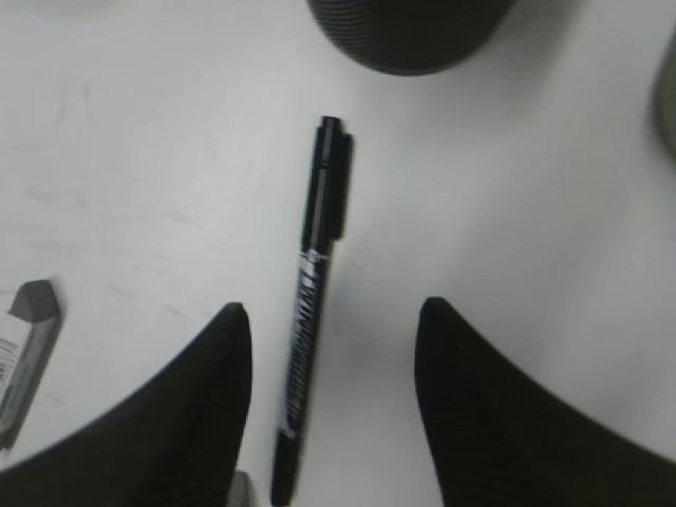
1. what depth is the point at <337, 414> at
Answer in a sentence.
The point at <337, 414> appears at a camera distance of 19 centimeters.
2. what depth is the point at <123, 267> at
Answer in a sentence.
The point at <123, 267> appears at a camera distance of 19 centimeters.
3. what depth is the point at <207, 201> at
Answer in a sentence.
The point at <207, 201> appears at a camera distance of 19 centimeters.
